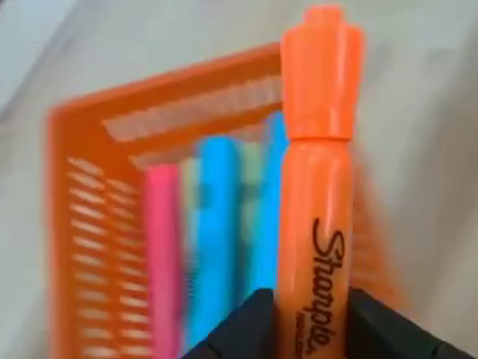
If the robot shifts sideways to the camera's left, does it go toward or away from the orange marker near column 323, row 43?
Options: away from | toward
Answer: away from
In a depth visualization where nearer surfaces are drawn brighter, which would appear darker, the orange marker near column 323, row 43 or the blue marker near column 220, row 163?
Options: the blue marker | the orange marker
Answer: the blue marker
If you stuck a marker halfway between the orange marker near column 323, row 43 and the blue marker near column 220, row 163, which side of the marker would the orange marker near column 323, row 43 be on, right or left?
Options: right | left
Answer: right
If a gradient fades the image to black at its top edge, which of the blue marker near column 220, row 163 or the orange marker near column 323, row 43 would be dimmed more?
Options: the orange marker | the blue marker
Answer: the orange marker
